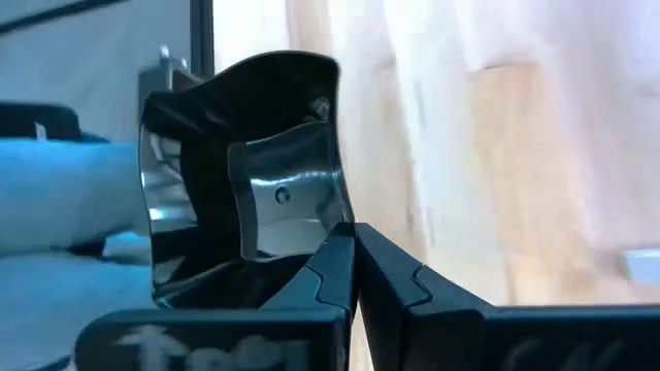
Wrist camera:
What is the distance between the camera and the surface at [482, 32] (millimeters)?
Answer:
223 mm
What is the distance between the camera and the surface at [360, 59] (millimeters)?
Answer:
238 mm
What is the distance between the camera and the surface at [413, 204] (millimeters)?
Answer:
212 mm
